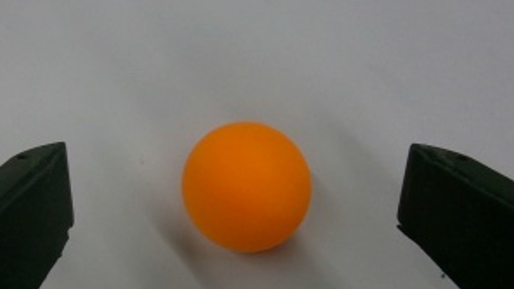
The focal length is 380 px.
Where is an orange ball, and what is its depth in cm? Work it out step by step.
Pixel: (248, 186)
Opposite edges: (200, 140), (293, 233)
Span in the image = sqrt((293 - 200)^2 + (233 - 140)^2) = 132 px
Physical span: about 3.9 cm
Depth = focal length * physical span / span in the image = 380 * 3.9 / 132 = 11.2 cm
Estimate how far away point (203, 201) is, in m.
0.110
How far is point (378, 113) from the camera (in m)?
0.154
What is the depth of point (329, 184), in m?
0.140
